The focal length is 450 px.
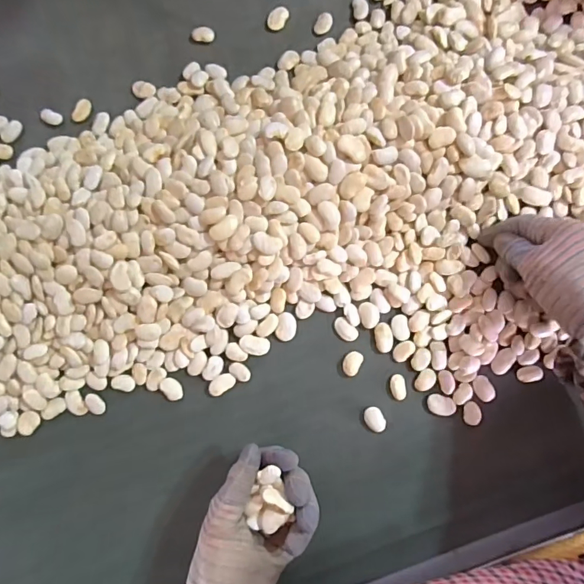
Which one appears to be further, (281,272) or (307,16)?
(307,16)

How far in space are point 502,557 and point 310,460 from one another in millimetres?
186

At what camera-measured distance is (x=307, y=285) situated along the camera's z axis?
43.4cm

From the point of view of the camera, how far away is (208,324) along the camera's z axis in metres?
0.424

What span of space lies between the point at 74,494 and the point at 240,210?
317 mm

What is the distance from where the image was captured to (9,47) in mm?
476

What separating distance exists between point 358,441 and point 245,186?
26.4 centimetres

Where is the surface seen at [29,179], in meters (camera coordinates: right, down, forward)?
(-0.253, -0.108, 0.438)

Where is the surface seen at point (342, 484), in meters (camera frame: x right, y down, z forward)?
(0.048, 0.183, 0.413)

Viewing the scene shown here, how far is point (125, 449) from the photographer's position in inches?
16.80

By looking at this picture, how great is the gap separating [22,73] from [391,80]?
1.231 feet

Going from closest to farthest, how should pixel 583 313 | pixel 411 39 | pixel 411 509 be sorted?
pixel 583 313
pixel 411 509
pixel 411 39

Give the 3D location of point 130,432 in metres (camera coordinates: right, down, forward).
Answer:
(-0.157, 0.137, 0.428)

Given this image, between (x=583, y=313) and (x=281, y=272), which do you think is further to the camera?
(x=281, y=272)

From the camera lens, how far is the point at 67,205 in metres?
0.426

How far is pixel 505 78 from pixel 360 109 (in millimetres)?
149

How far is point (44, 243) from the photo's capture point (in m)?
0.413

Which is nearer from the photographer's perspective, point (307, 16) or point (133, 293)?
point (133, 293)

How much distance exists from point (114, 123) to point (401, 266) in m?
0.321

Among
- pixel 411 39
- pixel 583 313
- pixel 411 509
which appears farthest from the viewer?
pixel 411 39

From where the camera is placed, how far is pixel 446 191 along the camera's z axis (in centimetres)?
44.0

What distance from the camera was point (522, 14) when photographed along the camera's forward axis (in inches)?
18.99

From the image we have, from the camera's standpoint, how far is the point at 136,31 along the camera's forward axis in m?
0.481
